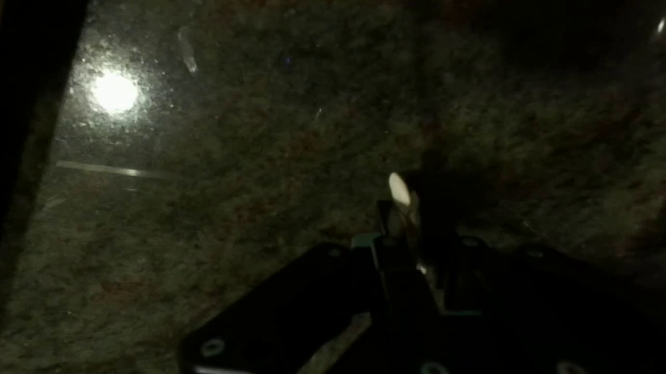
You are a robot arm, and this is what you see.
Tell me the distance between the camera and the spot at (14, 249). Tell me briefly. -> That's 0.204m.
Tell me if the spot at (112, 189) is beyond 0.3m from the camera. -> No.
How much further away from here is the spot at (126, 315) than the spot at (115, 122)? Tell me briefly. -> Depth difference is 0.034m.
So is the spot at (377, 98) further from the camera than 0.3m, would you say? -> No.
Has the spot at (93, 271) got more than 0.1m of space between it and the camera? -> Yes.
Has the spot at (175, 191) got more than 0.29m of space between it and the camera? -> No.
